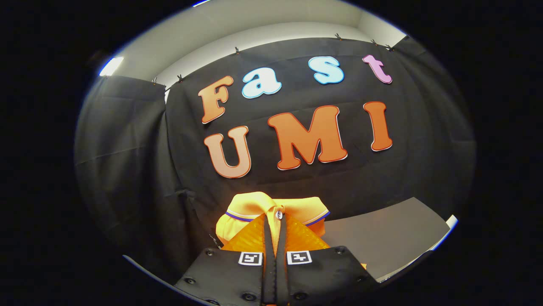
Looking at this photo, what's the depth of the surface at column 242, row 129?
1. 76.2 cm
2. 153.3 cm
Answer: 1
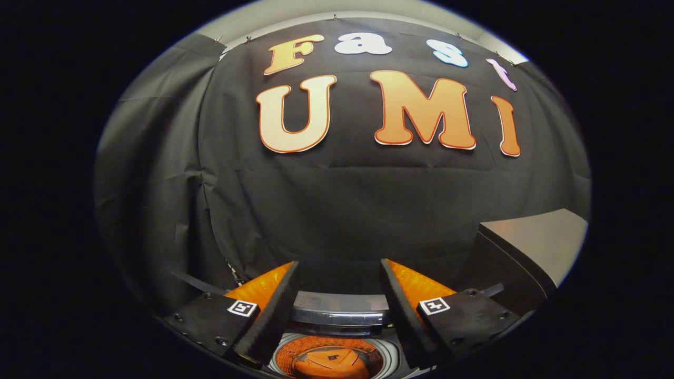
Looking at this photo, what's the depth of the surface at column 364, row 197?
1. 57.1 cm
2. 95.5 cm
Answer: 1
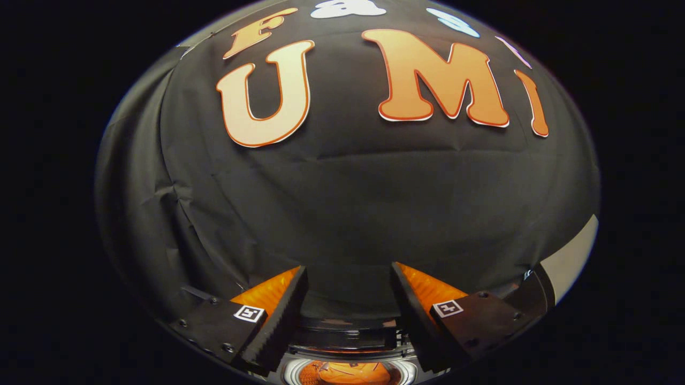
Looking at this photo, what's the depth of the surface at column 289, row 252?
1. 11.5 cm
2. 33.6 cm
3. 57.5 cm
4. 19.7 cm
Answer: 3
